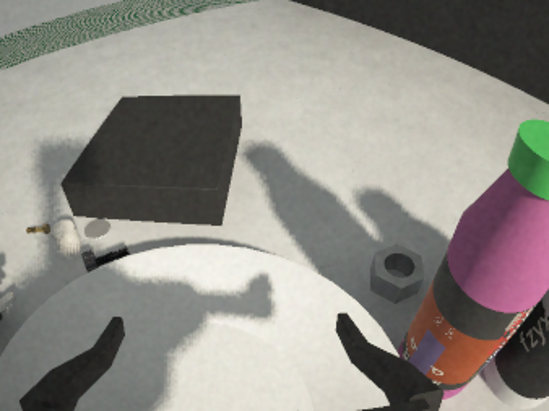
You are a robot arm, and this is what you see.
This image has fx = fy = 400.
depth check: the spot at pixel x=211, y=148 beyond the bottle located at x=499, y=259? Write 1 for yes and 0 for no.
1
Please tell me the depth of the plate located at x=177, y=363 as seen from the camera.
About 21.1 cm from the camera.
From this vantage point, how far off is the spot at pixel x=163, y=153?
Its depth is about 30.6 cm.
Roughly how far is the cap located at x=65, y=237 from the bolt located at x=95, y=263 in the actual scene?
The distance is about 3.6 cm.
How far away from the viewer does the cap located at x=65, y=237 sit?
It's roughly 26.0 cm from the lens.
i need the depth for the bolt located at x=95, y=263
Close to 24.7 cm.
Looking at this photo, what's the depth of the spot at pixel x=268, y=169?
It's about 35.0 cm away.
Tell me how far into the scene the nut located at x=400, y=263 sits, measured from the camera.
About 26.2 cm.
